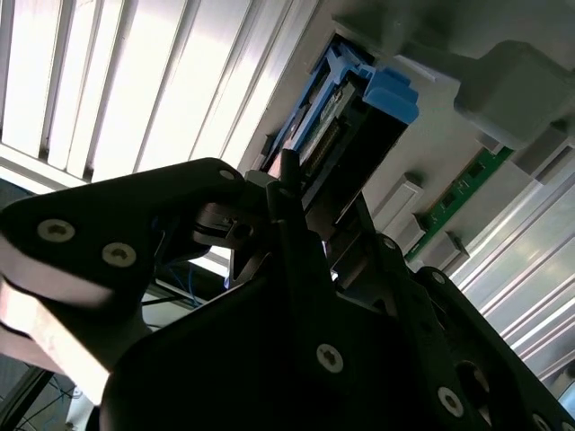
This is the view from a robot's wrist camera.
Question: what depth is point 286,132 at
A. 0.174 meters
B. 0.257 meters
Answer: B

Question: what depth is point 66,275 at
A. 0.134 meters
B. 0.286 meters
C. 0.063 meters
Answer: C

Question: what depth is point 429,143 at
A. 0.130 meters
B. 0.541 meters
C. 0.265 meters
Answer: C

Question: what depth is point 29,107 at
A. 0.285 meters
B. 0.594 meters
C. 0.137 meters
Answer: A

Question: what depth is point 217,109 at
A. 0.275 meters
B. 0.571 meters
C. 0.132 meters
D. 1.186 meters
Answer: A

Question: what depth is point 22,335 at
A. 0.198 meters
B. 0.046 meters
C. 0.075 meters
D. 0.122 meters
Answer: C

